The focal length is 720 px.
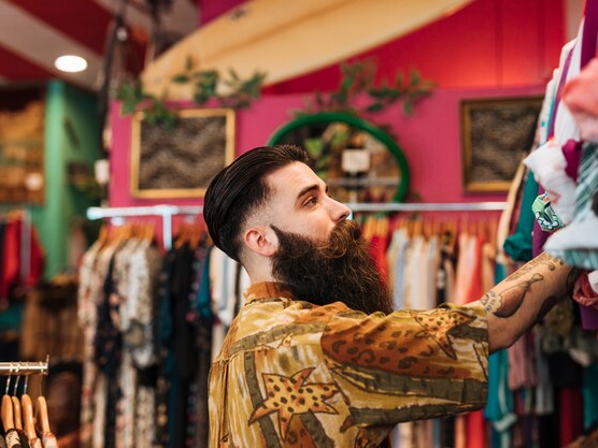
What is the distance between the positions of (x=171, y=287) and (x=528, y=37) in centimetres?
285

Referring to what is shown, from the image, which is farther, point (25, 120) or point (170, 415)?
point (25, 120)

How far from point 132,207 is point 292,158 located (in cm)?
309

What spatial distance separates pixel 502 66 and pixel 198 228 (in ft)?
7.70

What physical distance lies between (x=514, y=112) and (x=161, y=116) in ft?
7.04

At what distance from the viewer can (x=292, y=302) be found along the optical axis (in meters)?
1.62

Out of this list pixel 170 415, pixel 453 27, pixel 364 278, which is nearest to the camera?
pixel 364 278

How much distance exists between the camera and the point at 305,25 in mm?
4637

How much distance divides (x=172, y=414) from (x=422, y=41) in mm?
3022

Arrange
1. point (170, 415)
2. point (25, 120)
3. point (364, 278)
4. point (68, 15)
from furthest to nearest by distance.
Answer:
point (25, 120) → point (68, 15) → point (170, 415) → point (364, 278)

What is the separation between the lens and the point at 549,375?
358 cm

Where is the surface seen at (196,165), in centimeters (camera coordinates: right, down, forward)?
(-65, -37, 458)

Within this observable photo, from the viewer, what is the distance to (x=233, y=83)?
4.50 meters

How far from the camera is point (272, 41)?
4.65 m

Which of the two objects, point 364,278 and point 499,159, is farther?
point 499,159

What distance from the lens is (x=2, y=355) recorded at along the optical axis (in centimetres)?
677

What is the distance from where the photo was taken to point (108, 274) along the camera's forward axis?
421 cm

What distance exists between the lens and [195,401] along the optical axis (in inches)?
160

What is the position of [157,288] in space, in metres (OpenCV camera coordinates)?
(-0.82, 0.38, 4.22)

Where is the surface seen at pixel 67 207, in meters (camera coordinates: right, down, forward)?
(-2.57, -0.18, 8.04)

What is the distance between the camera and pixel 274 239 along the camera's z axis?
5.54 feet

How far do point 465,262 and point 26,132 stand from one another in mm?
5880

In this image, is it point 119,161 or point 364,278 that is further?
point 119,161
